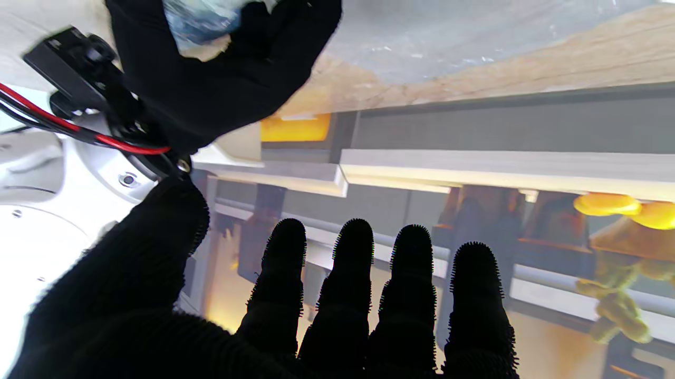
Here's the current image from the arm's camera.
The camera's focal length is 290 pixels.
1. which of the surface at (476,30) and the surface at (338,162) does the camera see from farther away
The surface at (338,162).
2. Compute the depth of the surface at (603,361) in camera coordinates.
Roughly 32.1 cm.
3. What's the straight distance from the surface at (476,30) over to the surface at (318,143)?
Roughly 41.7 cm.
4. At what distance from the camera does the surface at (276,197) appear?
Roughly 71.5 cm.
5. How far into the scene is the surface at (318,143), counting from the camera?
Roughly 64.5 cm.
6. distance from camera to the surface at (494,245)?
Roughly 40.1 cm.
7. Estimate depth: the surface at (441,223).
Roughly 45.2 cm.
